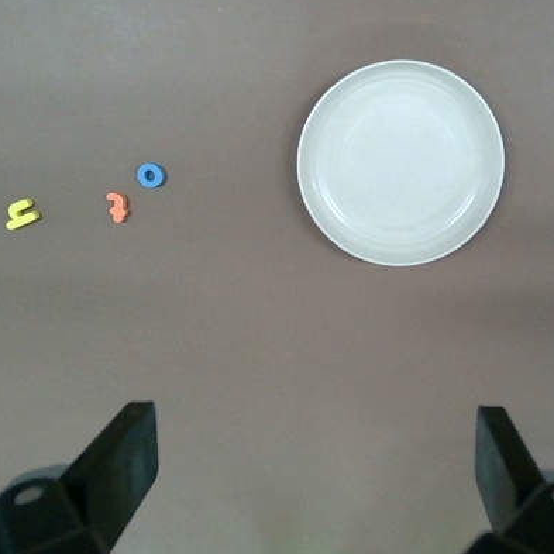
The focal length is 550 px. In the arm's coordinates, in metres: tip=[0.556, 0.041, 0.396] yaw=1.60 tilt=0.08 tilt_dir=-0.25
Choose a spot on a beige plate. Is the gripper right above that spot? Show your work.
Beige plate: pixel (399, 161)
Going straight down, the gripper lands at: (351, 203)
Error right in the picture ≈ 0.048 m
Error up in the picture ≈ 0.043 m
Picture right, in the arm's axes = (cos(yaw), sin(yaw)) = (cos(1.60), sin(1.60)) = (-0.029, 1.000)
Picture up, in the arm's axes = (-sin(yaw), cos(yaw)) = (-1.000, -0.029)
Move = error right × picture right + error up × picture up = 0.048 × (-0.029, 1.000) + 0.043 × (-1.000, -0.029) = (-0.044, 0.047) m
New position = tip + move = (0.556, 0.041) + (-0.044, 0.047) = (0.512, 0.088) m
Length of the move = √((-0.044)² + 0.047²) = 0.064 m
Lined up (within 0.02 m)? 0.064 ≥ 0.02, so no
